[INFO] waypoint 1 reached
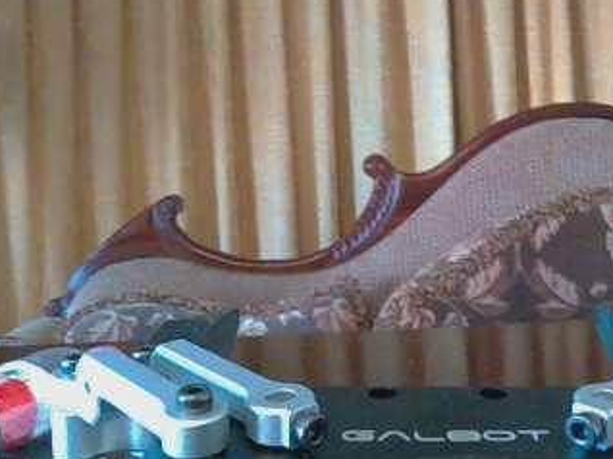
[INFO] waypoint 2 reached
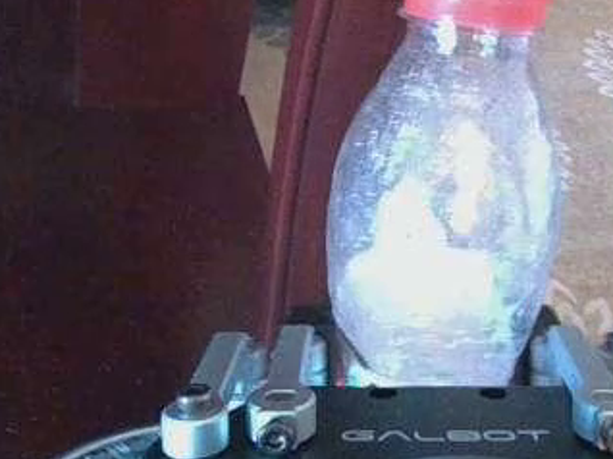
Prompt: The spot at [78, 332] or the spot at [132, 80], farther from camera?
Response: The spot at [132, 80].

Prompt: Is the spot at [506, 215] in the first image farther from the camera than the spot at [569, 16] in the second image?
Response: Yes.

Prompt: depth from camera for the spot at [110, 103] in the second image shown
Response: About 0.84 m.

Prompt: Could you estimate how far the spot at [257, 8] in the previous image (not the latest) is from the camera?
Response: About 2.50 m.

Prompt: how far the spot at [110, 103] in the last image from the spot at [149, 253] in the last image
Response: About 0.21 m.

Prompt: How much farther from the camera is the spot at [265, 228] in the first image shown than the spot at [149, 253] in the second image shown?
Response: 1.87 m.

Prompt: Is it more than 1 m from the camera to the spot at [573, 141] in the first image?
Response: Yes.

